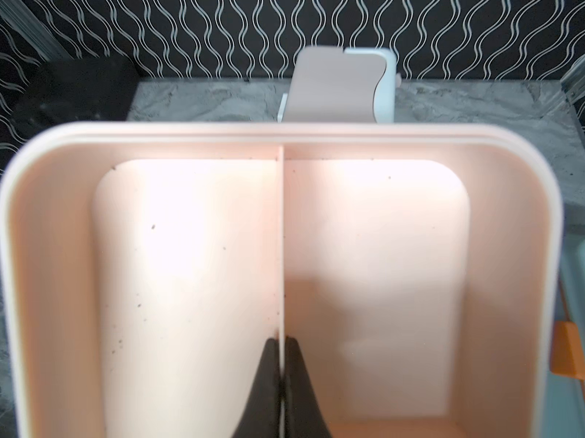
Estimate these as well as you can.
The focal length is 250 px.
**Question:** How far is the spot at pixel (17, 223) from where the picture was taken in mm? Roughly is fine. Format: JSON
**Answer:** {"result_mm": 77}

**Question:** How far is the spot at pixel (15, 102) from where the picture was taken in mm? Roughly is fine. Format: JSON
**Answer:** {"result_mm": 536}

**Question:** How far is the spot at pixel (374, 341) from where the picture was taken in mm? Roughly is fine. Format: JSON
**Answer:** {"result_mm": 120}

